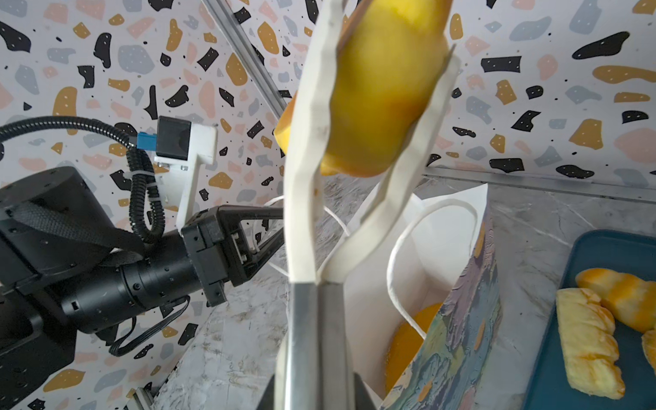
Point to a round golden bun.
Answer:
(387, 80)

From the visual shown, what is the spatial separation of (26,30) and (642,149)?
950 millimetres

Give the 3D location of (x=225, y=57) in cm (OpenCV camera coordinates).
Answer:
(-24.3, -32.4, 69.4)

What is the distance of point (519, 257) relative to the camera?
470mm

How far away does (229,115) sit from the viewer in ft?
2.378

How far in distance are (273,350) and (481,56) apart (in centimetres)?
59.8

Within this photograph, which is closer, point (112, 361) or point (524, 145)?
point (524, 145)

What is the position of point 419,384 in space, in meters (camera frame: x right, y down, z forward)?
(0.069, 0.128, 0.215)

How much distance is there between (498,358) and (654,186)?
35.1cm

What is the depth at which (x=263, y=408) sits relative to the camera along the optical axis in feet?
0.200

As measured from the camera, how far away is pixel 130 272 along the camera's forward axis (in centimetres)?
22.5

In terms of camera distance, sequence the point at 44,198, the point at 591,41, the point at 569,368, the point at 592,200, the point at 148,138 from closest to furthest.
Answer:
1. the point at 44,198
2. the point at 148,138
3. the point at 569,368
4. the point at 591,41
5. the point at 592,200

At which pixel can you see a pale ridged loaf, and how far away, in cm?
(588,343), 32.4 cm

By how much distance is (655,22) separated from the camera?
34.9 cm

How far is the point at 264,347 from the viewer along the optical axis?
569mm

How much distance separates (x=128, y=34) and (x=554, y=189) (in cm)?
82.1

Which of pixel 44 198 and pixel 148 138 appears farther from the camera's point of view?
pixel 148 138

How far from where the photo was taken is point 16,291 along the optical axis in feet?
0.611

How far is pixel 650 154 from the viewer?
0.443m
